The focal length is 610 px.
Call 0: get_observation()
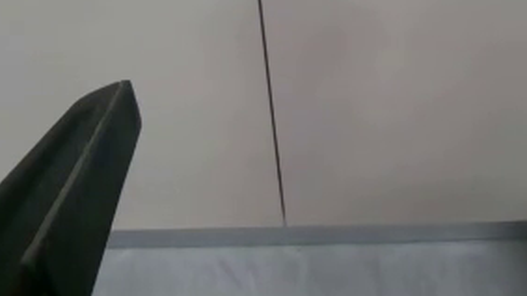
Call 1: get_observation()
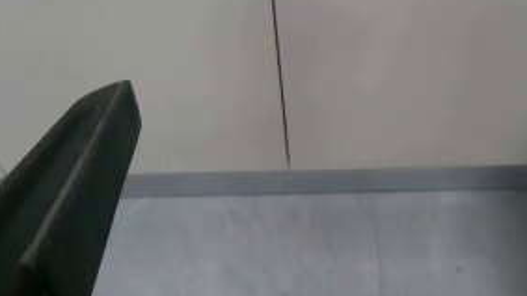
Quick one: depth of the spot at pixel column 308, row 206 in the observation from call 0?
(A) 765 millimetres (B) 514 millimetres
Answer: (A) 765 millimetres
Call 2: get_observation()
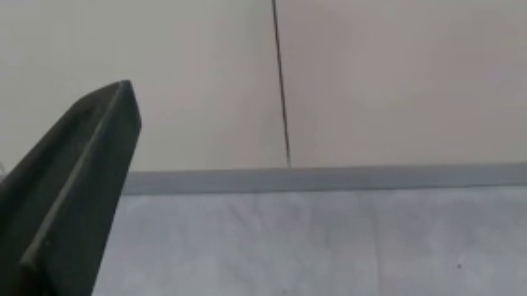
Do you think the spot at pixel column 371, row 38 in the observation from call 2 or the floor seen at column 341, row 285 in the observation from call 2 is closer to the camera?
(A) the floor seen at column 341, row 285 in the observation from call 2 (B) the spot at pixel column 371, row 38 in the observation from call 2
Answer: (B) the spot at pixel column 371, row 38 in the observation from call 2
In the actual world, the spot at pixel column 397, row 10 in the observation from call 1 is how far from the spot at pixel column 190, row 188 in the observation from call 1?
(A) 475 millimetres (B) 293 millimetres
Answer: (A) 475 millimetres
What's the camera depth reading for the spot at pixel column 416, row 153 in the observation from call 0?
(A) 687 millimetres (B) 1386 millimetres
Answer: (A) 687 millimetres
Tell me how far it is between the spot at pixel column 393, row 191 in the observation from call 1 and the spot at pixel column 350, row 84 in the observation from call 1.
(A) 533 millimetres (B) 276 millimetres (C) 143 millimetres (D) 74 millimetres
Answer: (B) 276 millimetres
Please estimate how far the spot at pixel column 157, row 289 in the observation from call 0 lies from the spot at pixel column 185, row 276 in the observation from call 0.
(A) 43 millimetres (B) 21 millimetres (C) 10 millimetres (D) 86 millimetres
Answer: (A) 43 millimetres
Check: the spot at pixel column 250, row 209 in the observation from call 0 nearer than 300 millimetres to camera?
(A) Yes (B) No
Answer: (B) No
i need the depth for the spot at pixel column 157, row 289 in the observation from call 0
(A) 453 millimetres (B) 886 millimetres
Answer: (B) 886 millimetres
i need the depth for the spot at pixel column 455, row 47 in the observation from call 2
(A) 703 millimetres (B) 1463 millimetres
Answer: (A) 703 millimetres
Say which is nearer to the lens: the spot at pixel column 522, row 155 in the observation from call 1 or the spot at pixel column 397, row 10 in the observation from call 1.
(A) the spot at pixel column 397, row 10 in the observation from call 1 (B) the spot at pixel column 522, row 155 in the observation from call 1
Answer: (A) the spot at pixel column 397, row 10 in the observation from call 1
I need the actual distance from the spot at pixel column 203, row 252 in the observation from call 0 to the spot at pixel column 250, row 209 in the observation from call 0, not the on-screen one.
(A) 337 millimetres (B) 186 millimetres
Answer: (B) 186 millimetres
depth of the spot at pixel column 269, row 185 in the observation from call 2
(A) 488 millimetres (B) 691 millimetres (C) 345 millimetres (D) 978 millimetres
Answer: (D) 978 millimetres
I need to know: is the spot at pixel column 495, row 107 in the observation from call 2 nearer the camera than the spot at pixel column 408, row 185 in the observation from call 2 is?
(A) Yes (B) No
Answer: (A) Yes
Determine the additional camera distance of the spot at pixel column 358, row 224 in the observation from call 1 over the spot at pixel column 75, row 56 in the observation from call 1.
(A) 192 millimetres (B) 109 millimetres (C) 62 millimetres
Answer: (A) 192 millimetres
